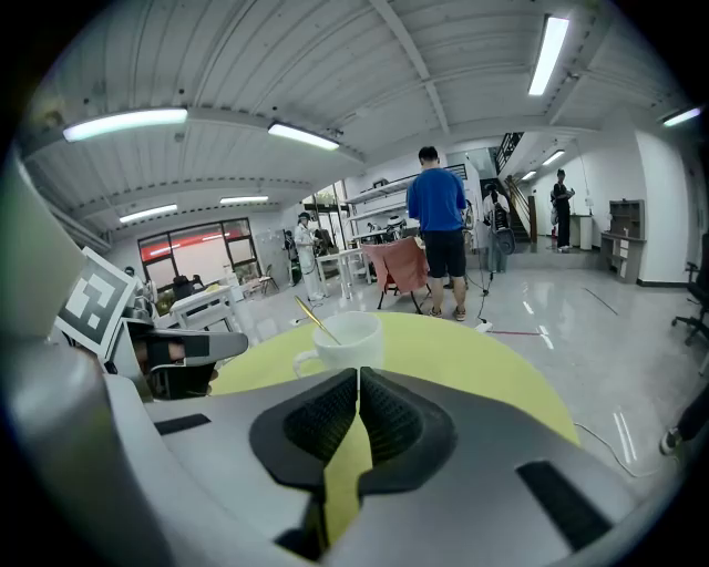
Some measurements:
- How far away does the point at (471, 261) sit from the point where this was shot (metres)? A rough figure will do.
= 3.2
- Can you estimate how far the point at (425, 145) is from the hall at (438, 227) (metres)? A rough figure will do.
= 3.0
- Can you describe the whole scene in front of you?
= A gripper with black finger pads reaches over a round yellow-green table, with a white mug holding a gold-coloured utensil on it and a second gripper at the left. Behind it is a large, bright room with a shiny floor and long ceiling lights. Several people are standing around, including one in a blue shirt and dark shorts with their back to you.
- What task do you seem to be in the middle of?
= Probably handling or stirring a mug
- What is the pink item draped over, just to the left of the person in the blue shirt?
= It seems to be draped over a chair.
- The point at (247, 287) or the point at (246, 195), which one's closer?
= point at (246, 195)
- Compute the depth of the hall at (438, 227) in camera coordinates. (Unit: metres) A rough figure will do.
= 1.4
